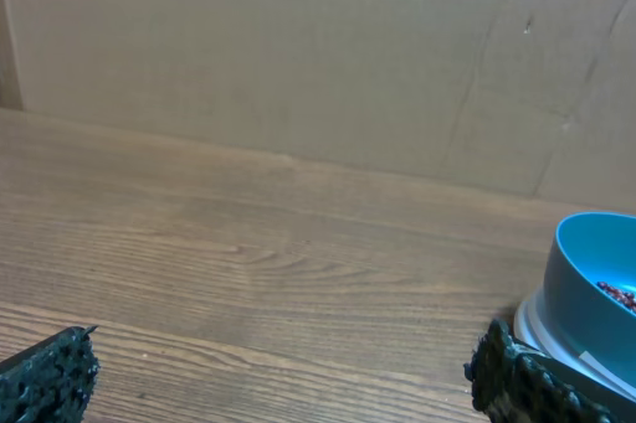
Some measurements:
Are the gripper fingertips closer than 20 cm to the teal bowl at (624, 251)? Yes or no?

No

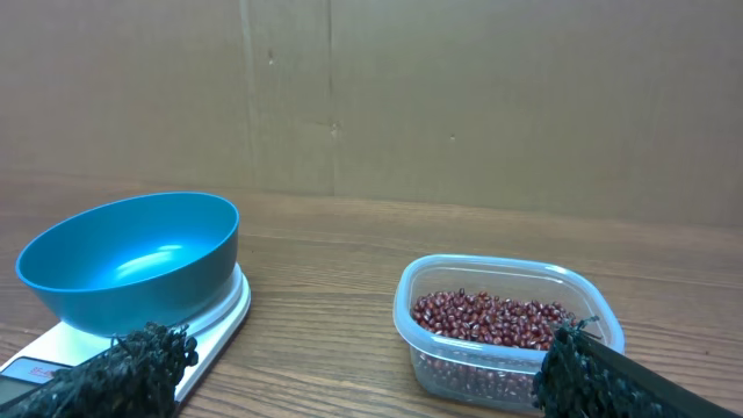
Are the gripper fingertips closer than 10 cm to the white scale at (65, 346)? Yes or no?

No

